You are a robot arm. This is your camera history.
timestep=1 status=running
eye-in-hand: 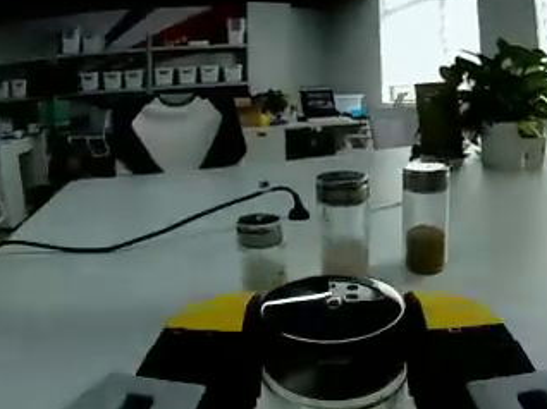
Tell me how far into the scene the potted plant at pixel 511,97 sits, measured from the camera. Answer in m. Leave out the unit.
0.77
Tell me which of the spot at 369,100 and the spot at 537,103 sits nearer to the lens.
spot at 537,103
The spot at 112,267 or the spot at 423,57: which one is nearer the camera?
spot at 112,267
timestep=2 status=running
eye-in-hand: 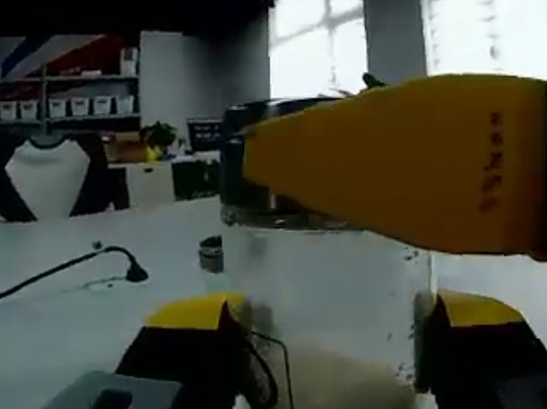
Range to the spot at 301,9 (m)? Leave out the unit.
3.57
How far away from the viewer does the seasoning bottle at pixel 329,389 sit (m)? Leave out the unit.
0.08
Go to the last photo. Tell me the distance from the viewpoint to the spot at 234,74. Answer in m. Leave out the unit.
5.01
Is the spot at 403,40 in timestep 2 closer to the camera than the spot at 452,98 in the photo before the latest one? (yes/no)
no
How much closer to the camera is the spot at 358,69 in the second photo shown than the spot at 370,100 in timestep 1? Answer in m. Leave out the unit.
1.34
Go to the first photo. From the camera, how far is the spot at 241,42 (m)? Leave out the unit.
4.69
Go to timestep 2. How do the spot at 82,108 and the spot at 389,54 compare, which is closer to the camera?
spot at 389,54
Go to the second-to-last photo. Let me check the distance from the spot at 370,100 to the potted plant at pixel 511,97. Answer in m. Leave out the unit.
3.80
